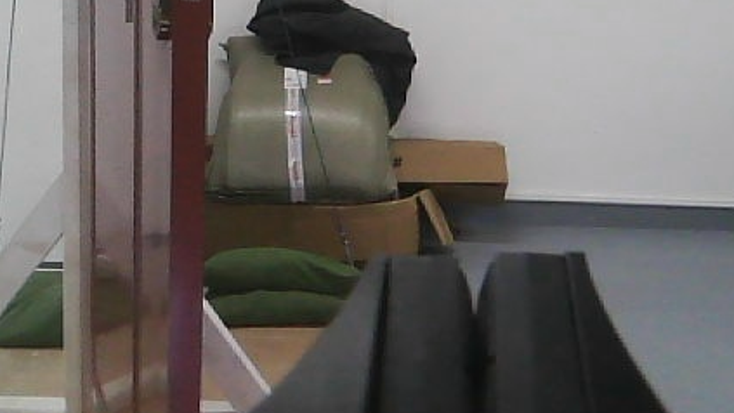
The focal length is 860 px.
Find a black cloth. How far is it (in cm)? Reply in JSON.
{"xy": [306, 28], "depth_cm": 299.3}
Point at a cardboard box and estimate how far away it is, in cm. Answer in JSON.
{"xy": [458, 169], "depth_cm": 312.5}
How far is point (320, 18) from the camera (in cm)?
302.7
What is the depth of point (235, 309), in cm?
234.6
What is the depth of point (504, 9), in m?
3.333
